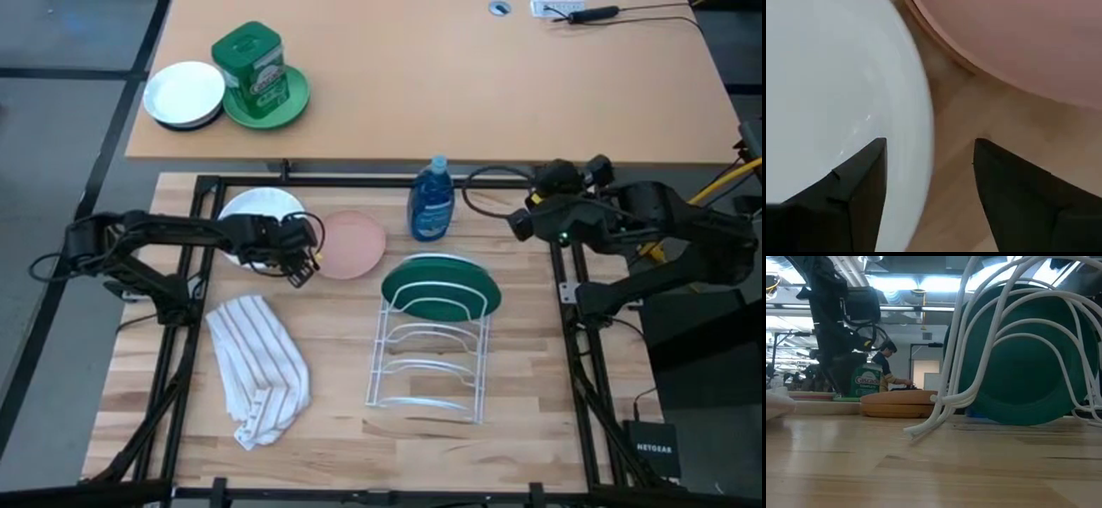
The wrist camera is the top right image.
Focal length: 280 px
In the gripper's forward direction, the gap from the tips to the pink plate at 1031,18 measures 0.058 m.
Relative to my fingers, the pink plate at 1031,18 is on my right.
In the gripper's camera frame, the direction toward the pink plate at 1031,18 is up.
